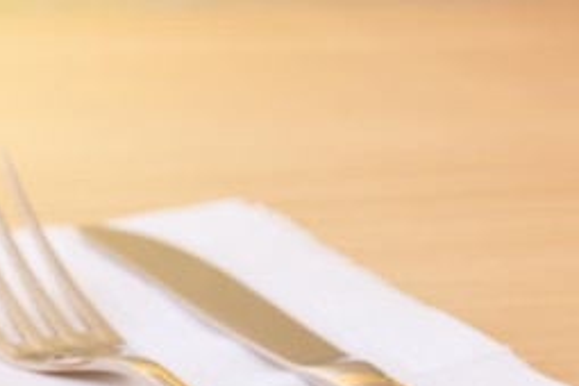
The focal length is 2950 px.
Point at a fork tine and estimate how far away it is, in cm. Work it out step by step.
Location: (55, 259)
Edge pixels: (1, 155), (110, 343)
Size in the image = √((110 - 1)² + (343 - 155)²) = 217 px
Actual size ≈ 5.4 cm
Distance = focal length · actual size / size in the image = 2950 · 5.4 / 217 = 73.4 cm
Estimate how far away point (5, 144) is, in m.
0.911
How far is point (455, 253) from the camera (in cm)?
81.0
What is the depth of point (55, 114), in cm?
94.3
